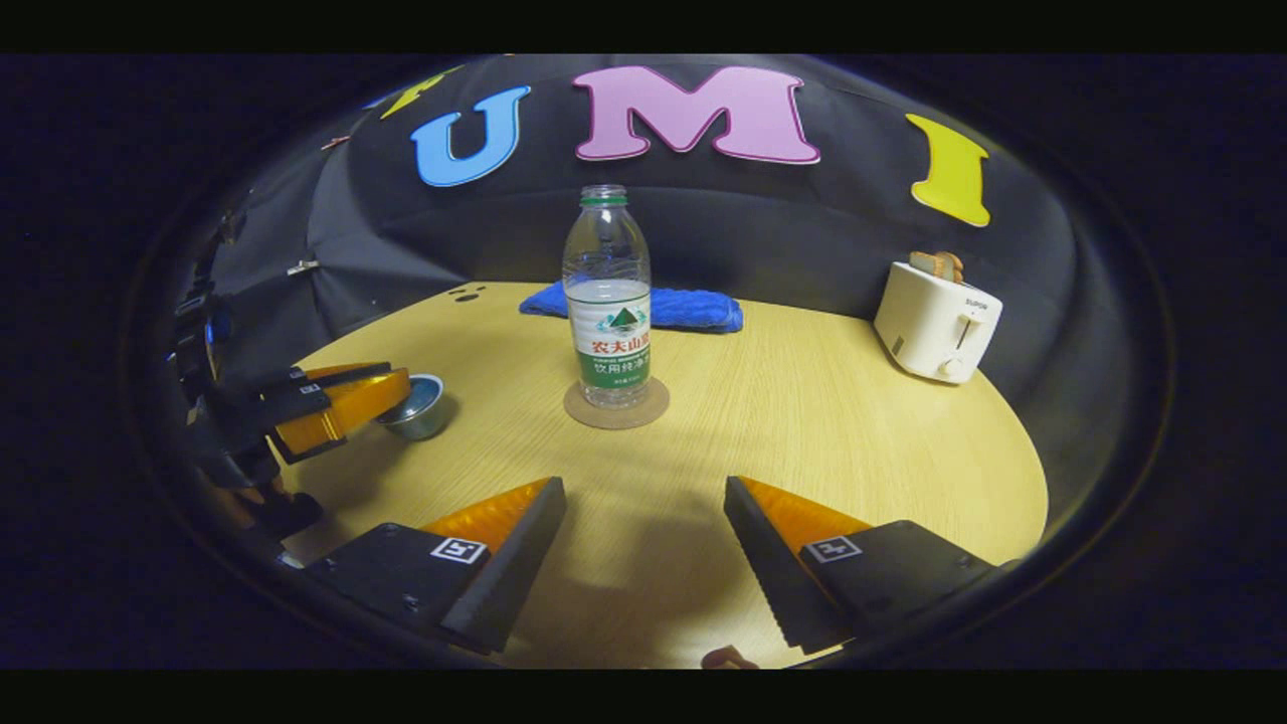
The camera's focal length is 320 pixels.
(1) Starting at the round brown coaster at column 591, row 415 in the picture, would you move down or up to reach the bottle?
Solution: up
(2) Is the bottle under 10 centimetres wide?
Solution: yep
